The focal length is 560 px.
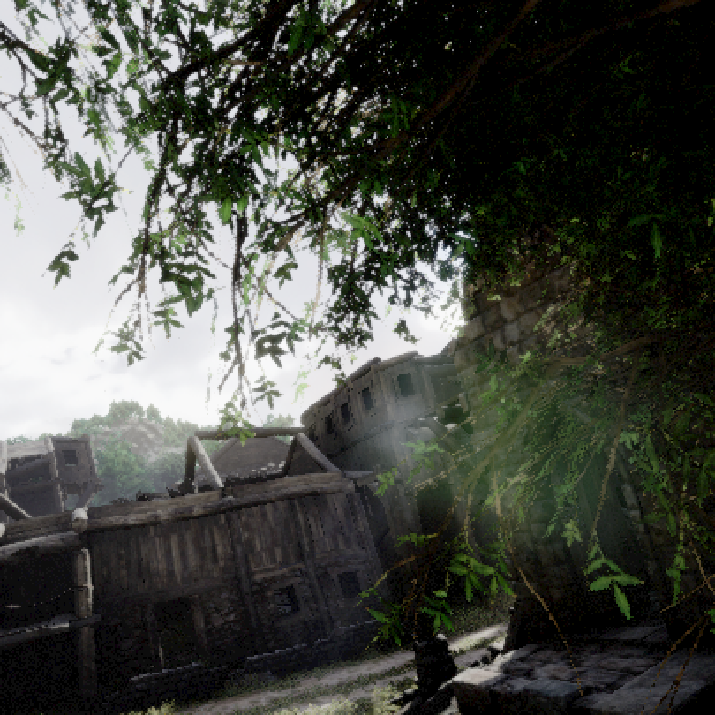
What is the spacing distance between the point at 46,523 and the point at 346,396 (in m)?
14.0

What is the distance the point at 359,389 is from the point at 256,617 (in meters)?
11.0

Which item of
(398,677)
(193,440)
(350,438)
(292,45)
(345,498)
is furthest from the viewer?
(350,438)

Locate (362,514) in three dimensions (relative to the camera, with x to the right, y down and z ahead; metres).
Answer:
(0.17, 6.04, 20.84)

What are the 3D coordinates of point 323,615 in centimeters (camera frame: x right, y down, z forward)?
(-119, 905, 1877)

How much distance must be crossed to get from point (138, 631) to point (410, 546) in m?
10.6

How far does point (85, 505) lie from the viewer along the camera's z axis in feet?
117

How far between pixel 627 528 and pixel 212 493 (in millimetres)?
13397

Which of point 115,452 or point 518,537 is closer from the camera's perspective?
point 518,537

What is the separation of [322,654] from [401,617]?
6846 mm

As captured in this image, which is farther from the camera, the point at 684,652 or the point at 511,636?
the point at 511,636

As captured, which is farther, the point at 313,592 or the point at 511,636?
the point at 313,592

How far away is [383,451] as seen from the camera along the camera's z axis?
947 inches

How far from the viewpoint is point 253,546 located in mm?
18891

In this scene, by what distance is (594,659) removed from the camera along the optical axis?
326 inches

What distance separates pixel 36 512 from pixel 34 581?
18.9m

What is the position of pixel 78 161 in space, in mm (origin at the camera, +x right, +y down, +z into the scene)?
(-700, -479, 1445)

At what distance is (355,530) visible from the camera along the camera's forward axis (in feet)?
67.6

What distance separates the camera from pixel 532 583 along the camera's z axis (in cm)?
1017

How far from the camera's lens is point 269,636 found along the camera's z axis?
17.9 metres

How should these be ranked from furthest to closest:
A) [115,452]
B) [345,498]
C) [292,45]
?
1. [115,452]
2. [345,498]
3. [292,45]

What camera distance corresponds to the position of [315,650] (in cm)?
1530

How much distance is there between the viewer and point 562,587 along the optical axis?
9.71 metres
